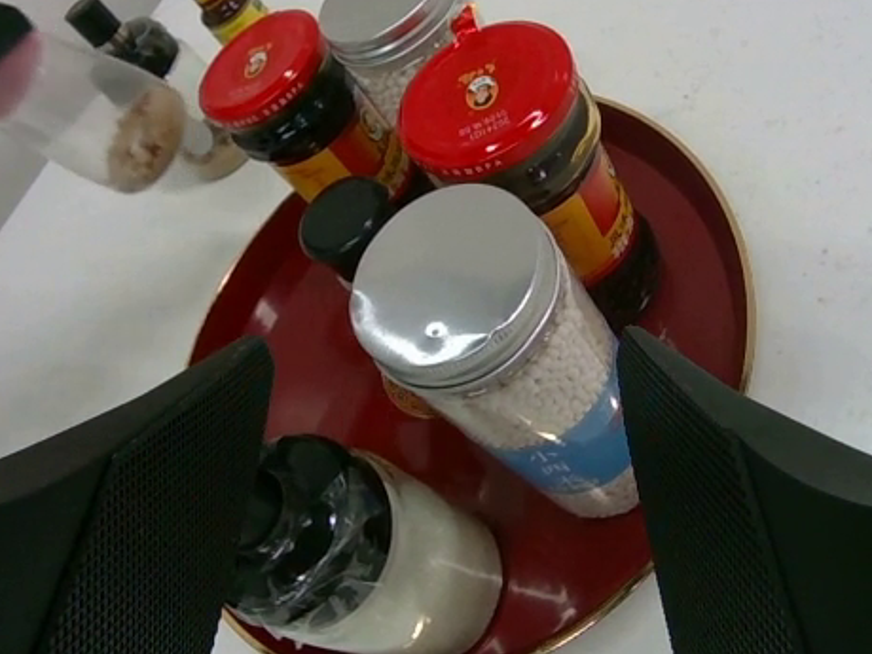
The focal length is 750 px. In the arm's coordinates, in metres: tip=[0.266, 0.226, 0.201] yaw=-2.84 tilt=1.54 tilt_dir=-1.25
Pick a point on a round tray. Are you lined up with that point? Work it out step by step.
Round tray: pixel (571, 567)
Where the gripper would land if lowered vertically: (671, 570)
Gap right in the image ≈ -0.037 m
Gap up in the image ≈ 0.004 m
Image right, in the arm's axes = (cos(yaw), sin(yaw)) = (cos(-2.84), sin(-2.84)) = (-0.955, -0.297)
Image up, in the arm's axes = (-sin(yaw), cos(yaw)) = (0.297, -0.955)
Move = gap right * image right + gap up * image up = -0.037 * (-0.955, -0.297) + 0.004 * (0.297, -0.955) = (0.037, 0.007) m
Target = tip + move = (0.266, 0.226) + (0.037, 0.007) = (0.303, 0.233) m
Distance to move = sqrt(0.037^2 + 0.007^2) = 0.038 m
Lined up (within 0.02 m)? 0.038 >= 0.02, so no
